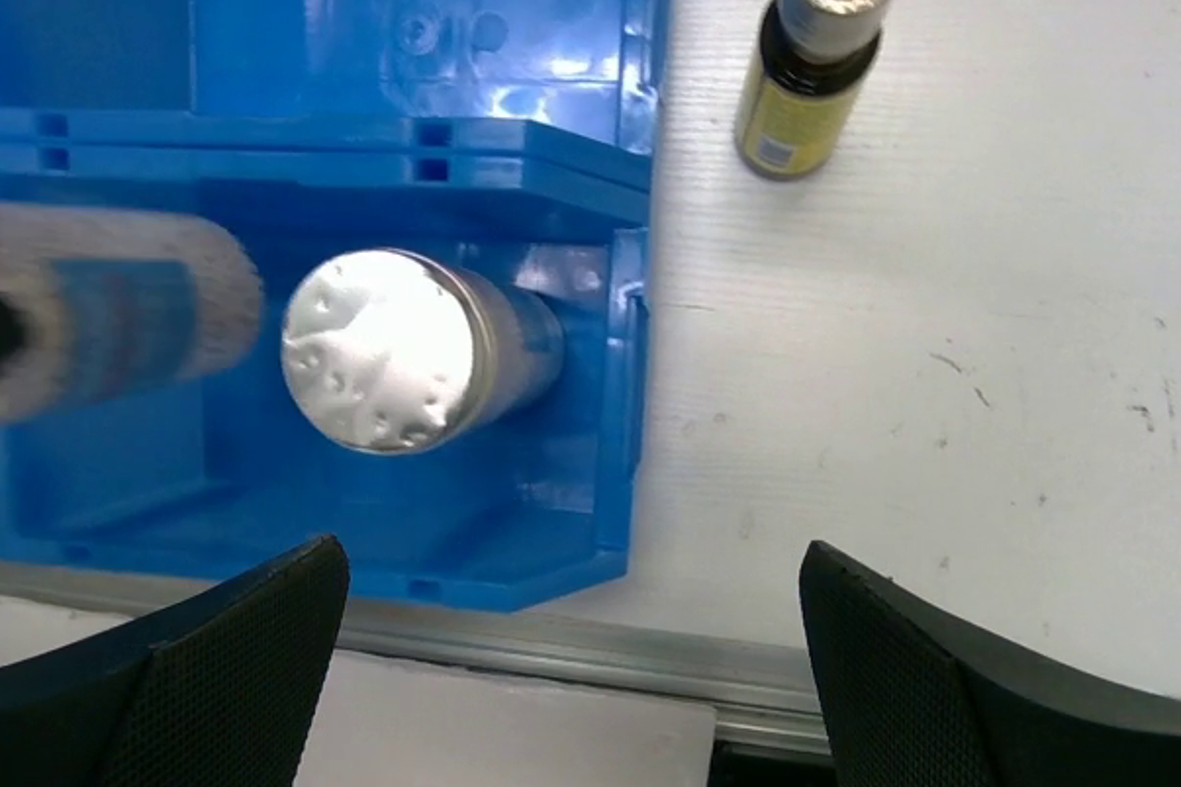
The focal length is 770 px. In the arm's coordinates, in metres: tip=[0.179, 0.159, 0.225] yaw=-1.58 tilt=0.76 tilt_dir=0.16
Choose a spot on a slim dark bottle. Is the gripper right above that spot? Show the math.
Slim dark bottle: pixel (819, 46)
Where the gripper would land: (660, 444)
Offset right in the image ~ 0.051 m
Offset up in the image ~ 0.124 m
Image right, in the arm's axes = (cos(yaw), sin(yaw)) = (cos(-1.58), sin(-1.58)) = (-0.009, -1.000)
Image up, in the arm's axes = (-sin(yaw), cos(yaw)) = (1.000, -0.009)
Move = offset right * image right + offset up * image up = 0.051 * (-0.009, -1.000) + 0.124 * (1.000, -0.009) = (0.124, -0.052) m
Goal = tip + move = (0.179, 0.159) + (0.124, -0.052) = (0.303, 0.107) m
Length of the move = sqrt(0.124**2 + (-0.052)**2) = 0.134 m
Lined up (within 0.02 m)? 0.134 >= 0.02, so no
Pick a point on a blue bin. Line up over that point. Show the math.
Blue bin: pixel (310, 120)
Where the gripper would land: (660, 444)
Offset right in the image ~ -0.107 m
Offset up in the image ~ 0.114 m
Image right, in the arm's axes = (cos(yaw), sin(yaw)) = (cos(-1.58), sin(-1.58)) = (-0.009, -1.000)
Image up, in the arm's axes = (-sin(yaw), cos(yaw)) = (1.000, -0.009)
Move = offset right * image right + offset up * image up = -0.107 * (-0.009, -1.000) + 0.114 * (1.000, -0.009) = (0.115, 0.106) m
Goal = tip + move = (0.179, 0.159) + (0.115, 0.106) = (0.294, 0.265) m
Length of the move = sqrt(0.115**2 + 0.106**2) = 0.156 m
Lined up before moving (within 0.02 m)? 0.156 >= 0.02, so no
